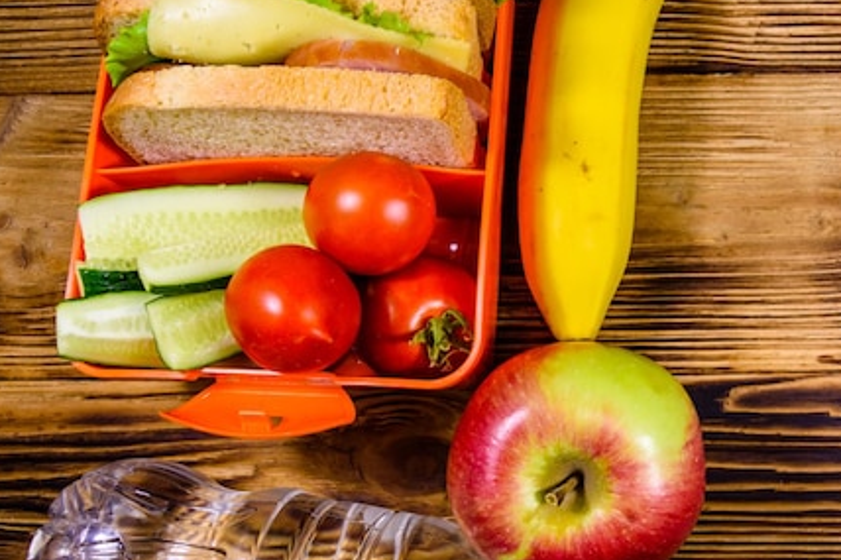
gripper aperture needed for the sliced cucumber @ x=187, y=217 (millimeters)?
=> 28 mm
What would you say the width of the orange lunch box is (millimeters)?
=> 126 mm
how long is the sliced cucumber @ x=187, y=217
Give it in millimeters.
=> 65 mm
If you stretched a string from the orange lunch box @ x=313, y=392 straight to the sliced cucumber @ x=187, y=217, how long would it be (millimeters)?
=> 63 mm
